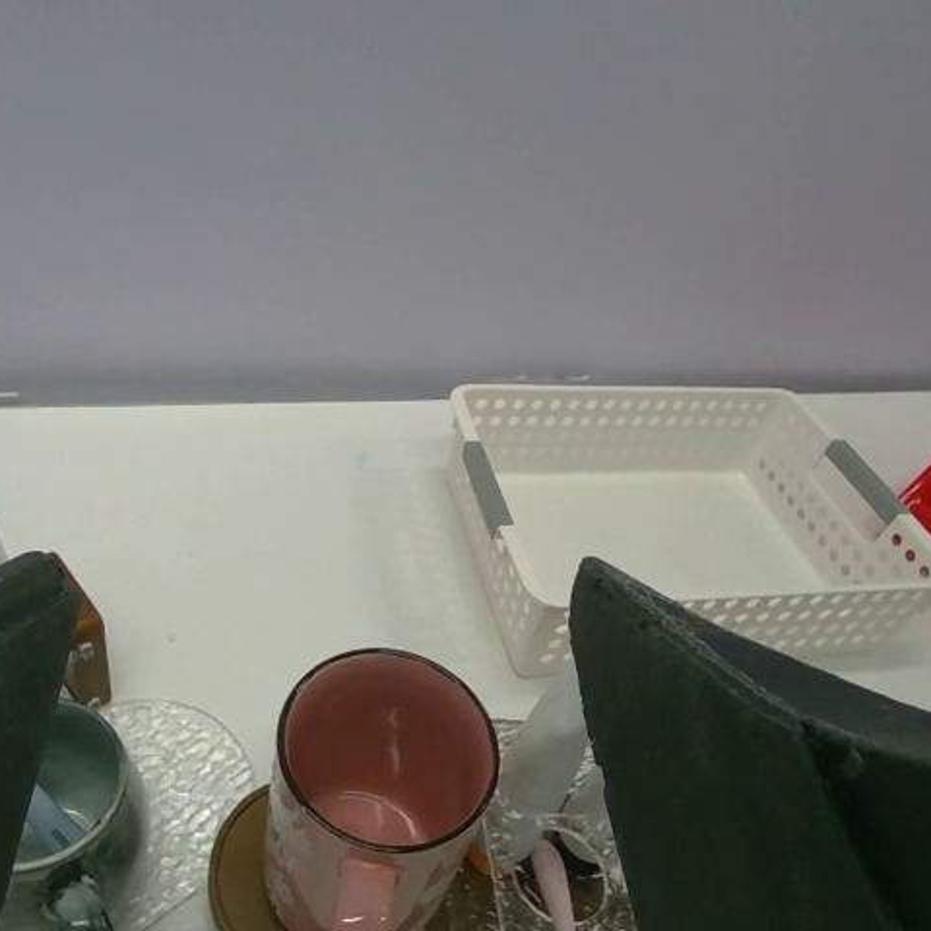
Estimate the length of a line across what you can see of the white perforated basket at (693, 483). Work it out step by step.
Actual size ≈ 29.8 cm
Opposite edges: (468, 532), (898, 501)
Size in the image = √((898 − 468)² + (532 − 501)²) = 431 px
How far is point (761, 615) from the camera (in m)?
0.515
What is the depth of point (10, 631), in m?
0.122
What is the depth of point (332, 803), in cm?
41.4
